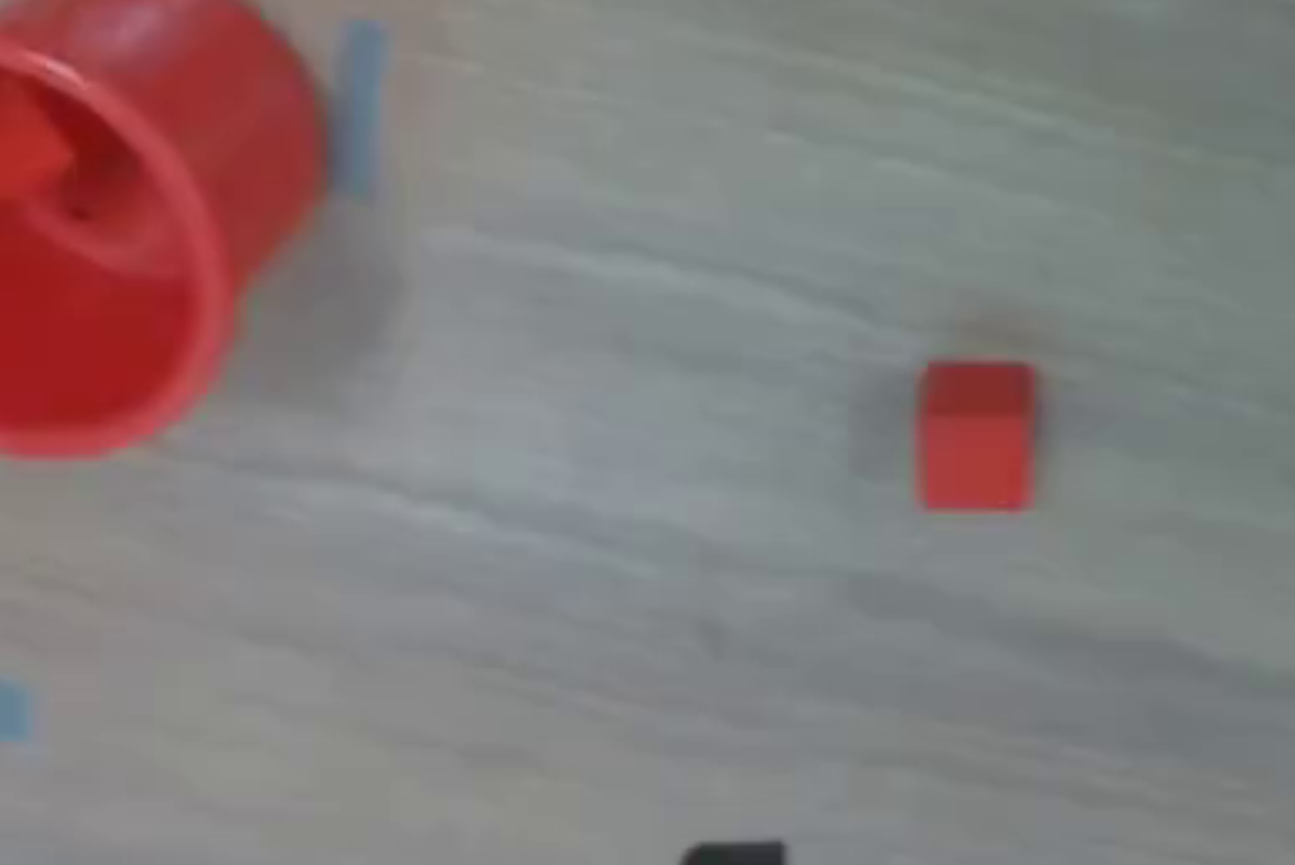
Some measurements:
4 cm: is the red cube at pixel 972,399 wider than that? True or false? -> false
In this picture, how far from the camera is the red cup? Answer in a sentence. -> The red cup sits about 47.0 cm away.
